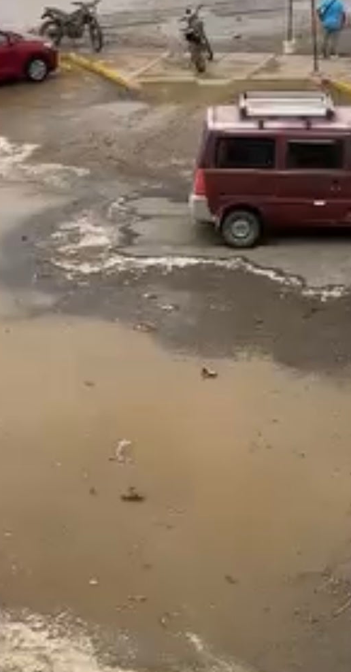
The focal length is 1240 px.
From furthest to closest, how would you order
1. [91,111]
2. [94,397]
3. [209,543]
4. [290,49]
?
[290,49] → [91,111] → [94,397] → [209,543]

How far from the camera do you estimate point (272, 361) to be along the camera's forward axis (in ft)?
44.1

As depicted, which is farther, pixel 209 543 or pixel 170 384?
pixel 170 384

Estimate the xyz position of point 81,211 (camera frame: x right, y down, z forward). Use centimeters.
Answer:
(-137, -182, 1823)

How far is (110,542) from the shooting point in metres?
10.1

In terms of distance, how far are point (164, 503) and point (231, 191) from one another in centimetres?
678

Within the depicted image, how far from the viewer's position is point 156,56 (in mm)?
28226

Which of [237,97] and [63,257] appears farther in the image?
[237,97]

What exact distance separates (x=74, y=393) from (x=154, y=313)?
2.29 metres

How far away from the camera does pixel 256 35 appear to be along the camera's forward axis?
30.6m

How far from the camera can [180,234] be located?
56.7ft

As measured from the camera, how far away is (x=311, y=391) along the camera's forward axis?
1277cm

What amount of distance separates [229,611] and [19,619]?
61.6 inches

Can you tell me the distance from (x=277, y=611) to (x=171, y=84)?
17917 mm

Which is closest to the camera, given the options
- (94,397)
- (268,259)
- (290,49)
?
(94,397)

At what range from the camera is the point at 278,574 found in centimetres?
969

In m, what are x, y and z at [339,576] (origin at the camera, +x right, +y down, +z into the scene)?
(1.28, 1.88, 9.69)

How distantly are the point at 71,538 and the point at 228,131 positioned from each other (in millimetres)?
7721

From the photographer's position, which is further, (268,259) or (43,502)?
(268,259)

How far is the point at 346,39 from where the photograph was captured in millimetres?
29850

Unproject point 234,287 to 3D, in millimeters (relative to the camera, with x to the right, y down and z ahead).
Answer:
(724, -596, 15477)

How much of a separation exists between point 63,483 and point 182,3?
1044 inches

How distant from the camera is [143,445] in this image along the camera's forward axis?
11626 mm
